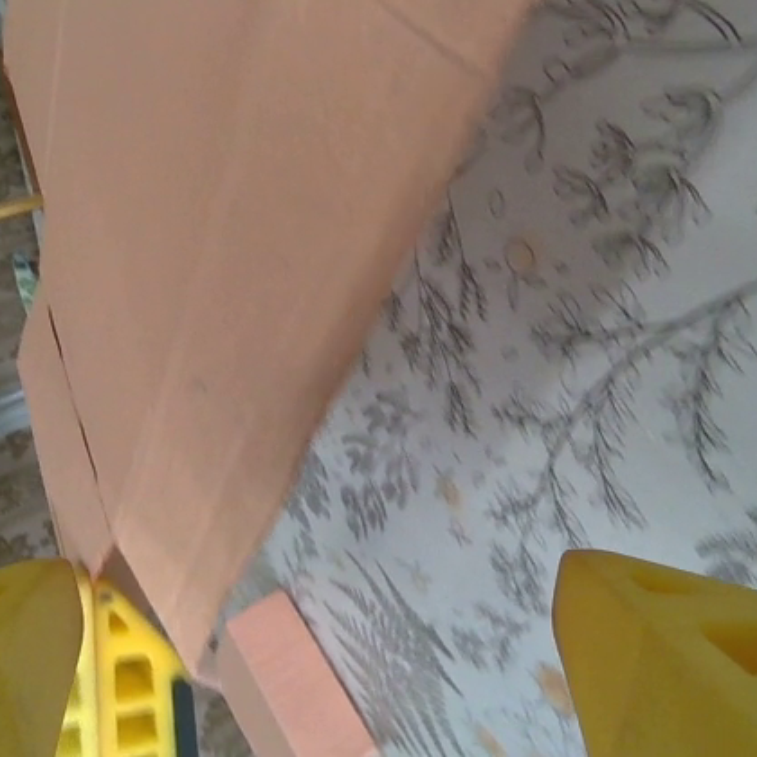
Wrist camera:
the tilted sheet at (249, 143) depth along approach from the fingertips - 3.5 cm
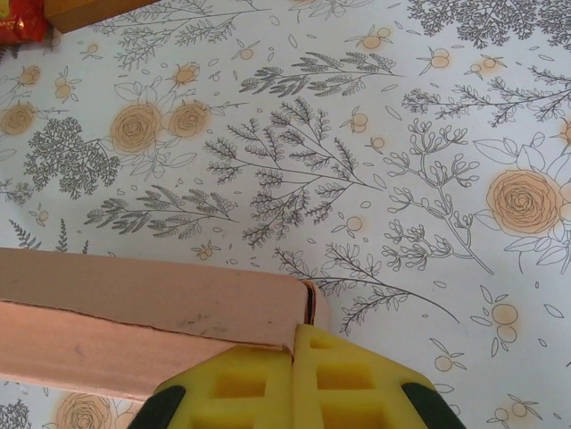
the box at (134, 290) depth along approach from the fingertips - 1.1 cm
